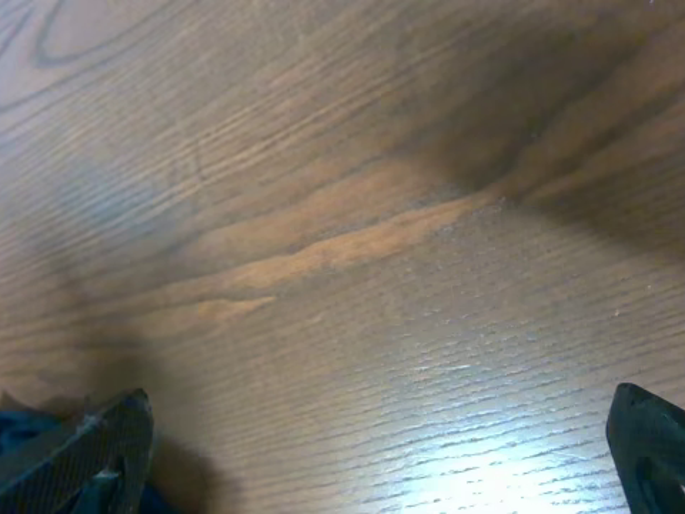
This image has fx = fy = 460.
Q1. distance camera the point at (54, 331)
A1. 337 millimeters or so.

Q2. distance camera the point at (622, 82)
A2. 184 millimeters or so.

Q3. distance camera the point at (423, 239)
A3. 220 millimeters or so.

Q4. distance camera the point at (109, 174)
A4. 321 millimeters or so.

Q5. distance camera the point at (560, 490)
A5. 187 millimeters or so.

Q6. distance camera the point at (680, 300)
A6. 171 millimeters or so.

